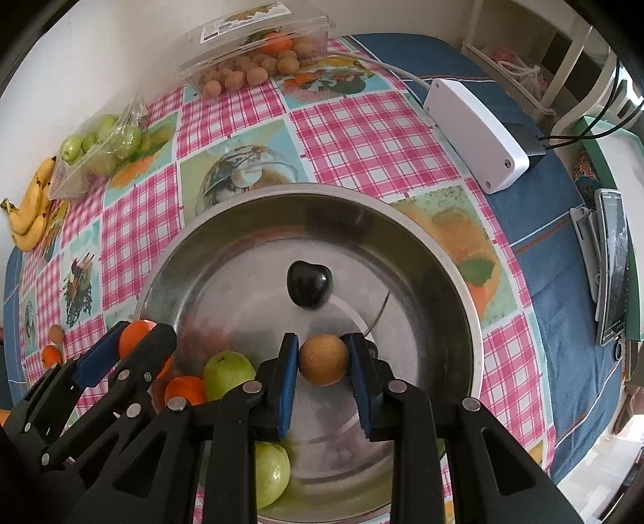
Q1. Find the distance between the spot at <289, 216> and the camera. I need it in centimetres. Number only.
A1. 16.3

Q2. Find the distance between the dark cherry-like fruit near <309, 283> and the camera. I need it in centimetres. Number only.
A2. 14.8

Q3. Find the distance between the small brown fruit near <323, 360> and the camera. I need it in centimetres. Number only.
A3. 10.8

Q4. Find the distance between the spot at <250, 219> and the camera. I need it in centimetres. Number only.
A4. 16.2

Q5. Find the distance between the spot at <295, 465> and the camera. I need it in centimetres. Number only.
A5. 14.1

